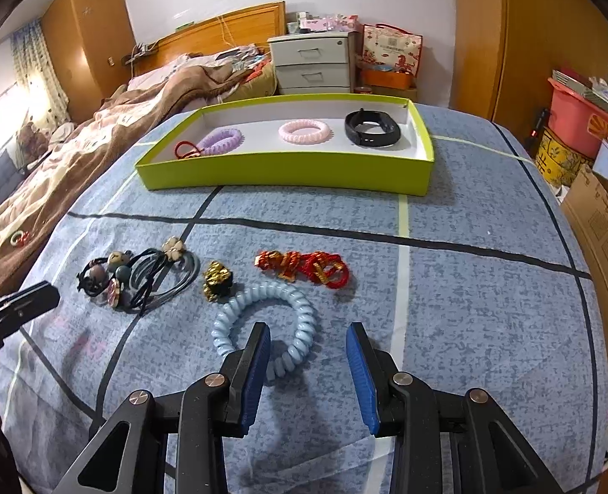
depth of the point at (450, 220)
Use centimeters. Along the camera's viewing axis, the point at (450, 220) is 16.2 centimeters out.
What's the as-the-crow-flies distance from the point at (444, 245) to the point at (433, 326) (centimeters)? The straight-line distance between the point at (444, 245) and the point at (433, 326) is 5.8 centimeters.
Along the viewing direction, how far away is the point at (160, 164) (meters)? In this image, the depth of the point at (160, 164) is roughly 0.206 meters.
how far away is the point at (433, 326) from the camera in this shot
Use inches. In this image, the depth of the point at (433, 326) is roughly 4.6 inches.
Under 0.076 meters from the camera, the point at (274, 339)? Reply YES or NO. NO.
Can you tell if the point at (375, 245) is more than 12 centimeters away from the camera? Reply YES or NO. YES.
